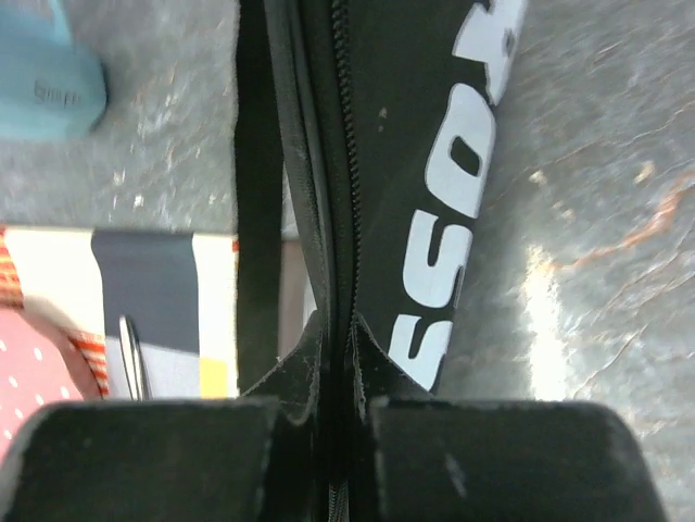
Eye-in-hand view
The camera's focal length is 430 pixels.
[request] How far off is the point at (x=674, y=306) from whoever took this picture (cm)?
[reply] Close to 20.7cm.
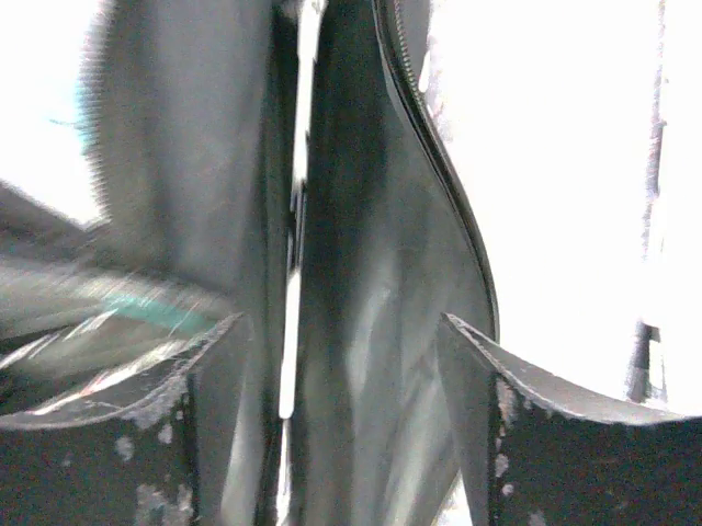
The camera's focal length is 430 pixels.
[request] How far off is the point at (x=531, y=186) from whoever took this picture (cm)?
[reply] Close to 28.8cm.
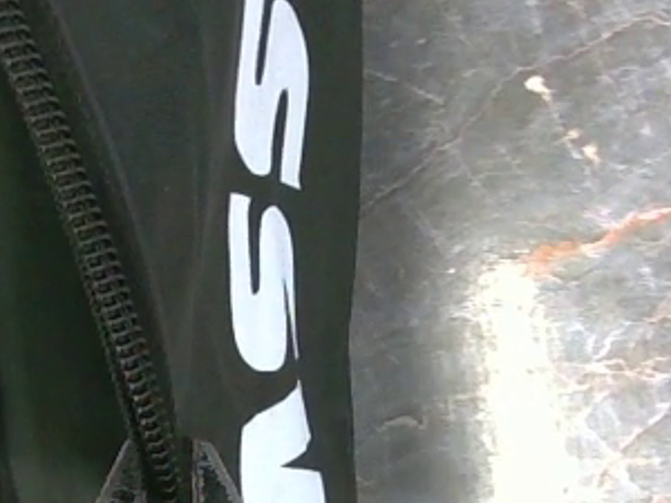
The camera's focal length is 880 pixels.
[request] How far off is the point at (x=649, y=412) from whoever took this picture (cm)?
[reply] Close to 27.6cm.
